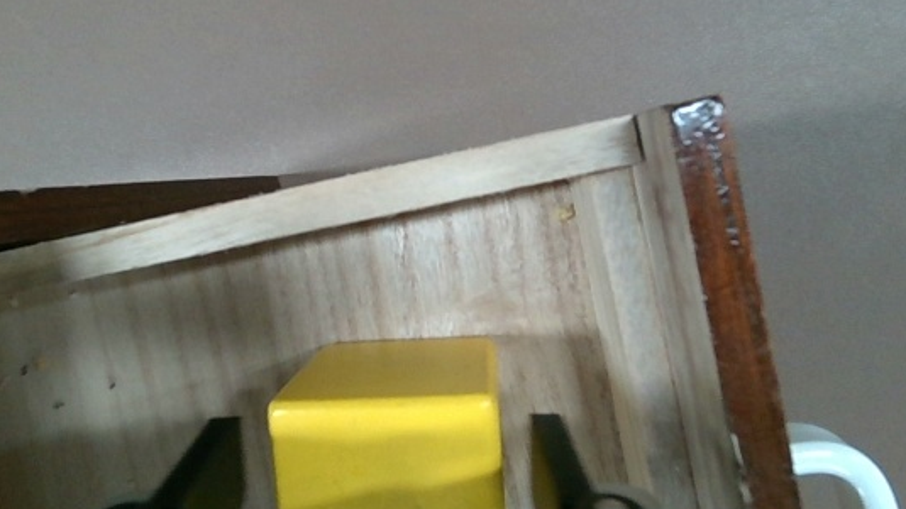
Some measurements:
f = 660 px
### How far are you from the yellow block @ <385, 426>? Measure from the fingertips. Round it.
about 0.03m

